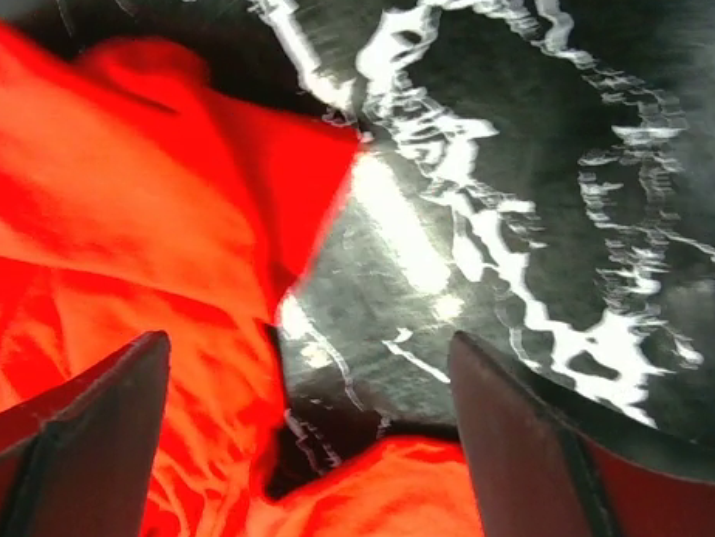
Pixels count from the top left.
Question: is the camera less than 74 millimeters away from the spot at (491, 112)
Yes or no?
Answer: no

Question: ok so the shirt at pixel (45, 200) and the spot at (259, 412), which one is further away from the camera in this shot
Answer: the spot at (259, 412)

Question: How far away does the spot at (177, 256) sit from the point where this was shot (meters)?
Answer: 0.190 meters

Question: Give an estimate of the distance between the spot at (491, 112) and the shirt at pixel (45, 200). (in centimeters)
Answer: 13.7 centimeters

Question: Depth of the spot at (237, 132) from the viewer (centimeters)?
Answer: 17.6 centimeters

